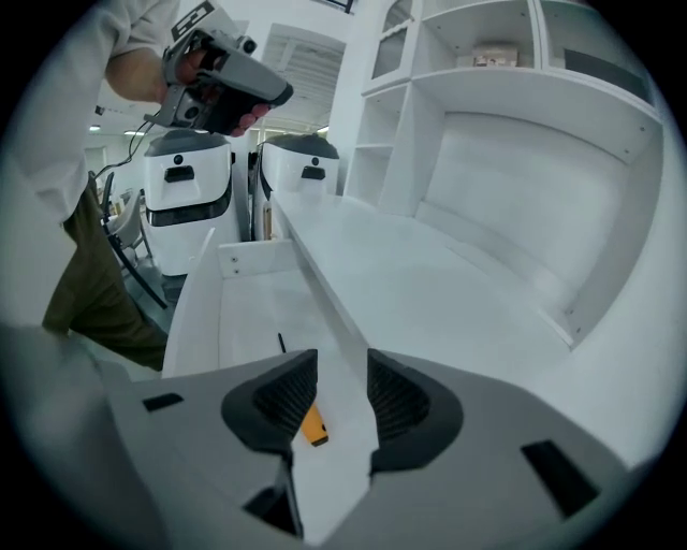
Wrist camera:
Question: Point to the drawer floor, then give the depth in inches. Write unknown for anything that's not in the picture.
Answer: 242,295, 11.8 inches

